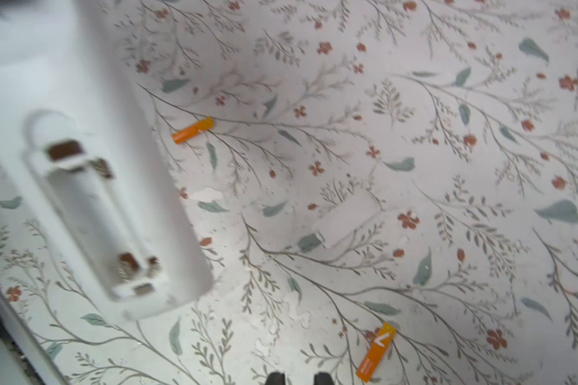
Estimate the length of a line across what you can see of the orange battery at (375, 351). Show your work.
True size ≈ 4.4 cm
Edges: (360, 378), (391, 326)
Size in the image = √((391 - 360)² + (378 - 326)²) = 61 px
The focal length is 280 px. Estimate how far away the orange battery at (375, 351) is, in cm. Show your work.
Distance = focal length · true size / size in the image = 280 · 4.4 / 61 = 20.2 cm
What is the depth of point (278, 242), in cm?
24.9
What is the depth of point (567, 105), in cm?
25.9
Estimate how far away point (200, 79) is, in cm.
30.9
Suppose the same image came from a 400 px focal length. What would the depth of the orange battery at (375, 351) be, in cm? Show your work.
Distance = focal length · true size / size in the image = 400 · 4.4 / 61 = 28.9 cm
